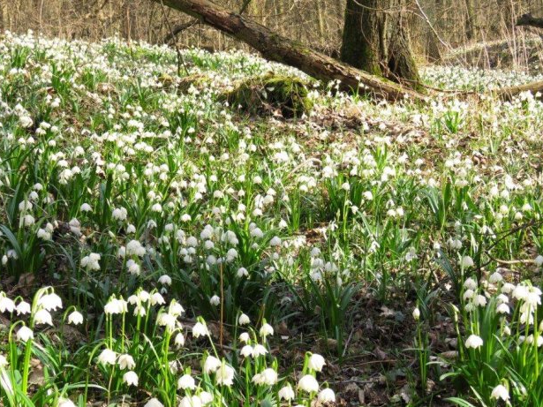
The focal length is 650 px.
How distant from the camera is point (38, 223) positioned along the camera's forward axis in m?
3.55

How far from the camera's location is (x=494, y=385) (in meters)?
2.65

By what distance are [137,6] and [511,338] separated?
1444cm

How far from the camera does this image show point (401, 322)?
365cm

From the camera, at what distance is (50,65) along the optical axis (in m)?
8.45

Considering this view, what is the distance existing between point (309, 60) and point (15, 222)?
5.80 m

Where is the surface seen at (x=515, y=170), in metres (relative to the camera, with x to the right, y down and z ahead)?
(2.31, -0.31, 6.14)

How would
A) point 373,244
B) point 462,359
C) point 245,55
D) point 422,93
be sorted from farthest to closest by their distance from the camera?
point 245,55 > point 422,93 > point 373,244 > point 462,359

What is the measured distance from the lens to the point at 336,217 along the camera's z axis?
15.4ft

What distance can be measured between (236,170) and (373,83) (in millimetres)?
4078

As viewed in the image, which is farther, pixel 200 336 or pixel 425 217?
pixel 425 217

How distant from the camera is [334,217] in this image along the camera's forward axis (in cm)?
517

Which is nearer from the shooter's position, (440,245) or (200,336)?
(200,336)

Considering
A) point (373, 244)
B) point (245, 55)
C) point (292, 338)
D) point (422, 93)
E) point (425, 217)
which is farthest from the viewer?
point (245, 55)

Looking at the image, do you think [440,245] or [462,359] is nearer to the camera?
[462,359]

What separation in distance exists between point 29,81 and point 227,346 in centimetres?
562

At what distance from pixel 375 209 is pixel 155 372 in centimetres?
284

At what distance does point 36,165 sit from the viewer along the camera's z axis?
4594 mm

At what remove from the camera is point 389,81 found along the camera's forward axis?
9.31m

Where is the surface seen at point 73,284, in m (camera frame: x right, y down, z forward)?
(-1.11, 0.46, 3.62)

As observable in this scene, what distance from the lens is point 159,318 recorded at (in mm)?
2486

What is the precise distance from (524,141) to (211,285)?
500cm

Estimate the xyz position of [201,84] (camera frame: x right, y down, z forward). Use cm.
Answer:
(-99, -170, 921)
